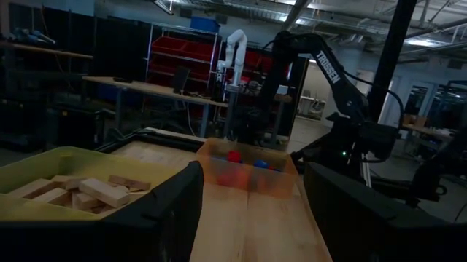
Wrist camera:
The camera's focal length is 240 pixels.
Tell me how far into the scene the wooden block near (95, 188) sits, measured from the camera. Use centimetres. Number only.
36.6

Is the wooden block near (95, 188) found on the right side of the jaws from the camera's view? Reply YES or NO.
NO.

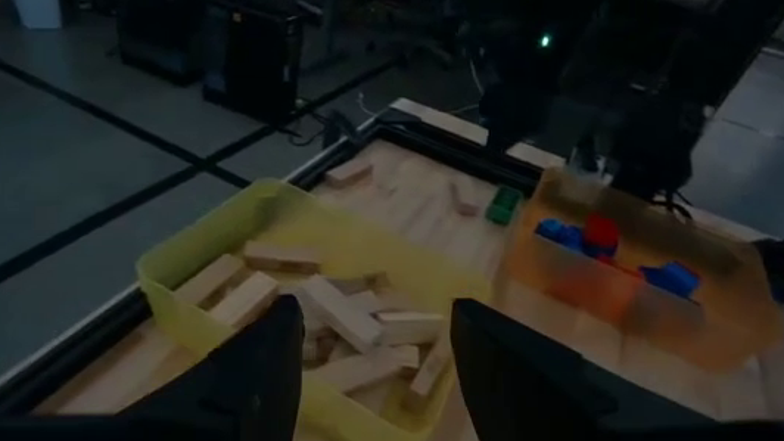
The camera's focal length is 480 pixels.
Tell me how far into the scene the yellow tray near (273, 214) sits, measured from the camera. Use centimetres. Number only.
51.2

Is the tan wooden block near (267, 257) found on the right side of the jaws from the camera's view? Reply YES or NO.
NO.

